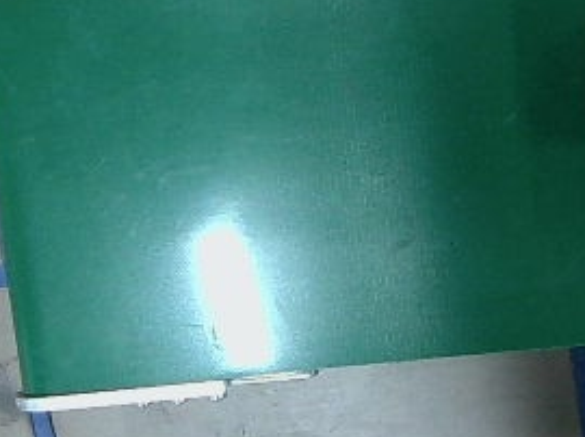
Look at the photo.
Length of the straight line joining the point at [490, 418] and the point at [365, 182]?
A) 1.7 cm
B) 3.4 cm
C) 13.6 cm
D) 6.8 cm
C

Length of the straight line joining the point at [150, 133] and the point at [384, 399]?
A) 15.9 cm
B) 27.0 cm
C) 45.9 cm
A

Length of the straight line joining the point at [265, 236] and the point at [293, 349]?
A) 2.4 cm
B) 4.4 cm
B

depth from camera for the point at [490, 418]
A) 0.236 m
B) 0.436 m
B

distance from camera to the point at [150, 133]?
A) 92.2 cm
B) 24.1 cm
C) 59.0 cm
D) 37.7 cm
D

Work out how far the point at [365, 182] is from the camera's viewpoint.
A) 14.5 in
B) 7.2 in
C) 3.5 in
A

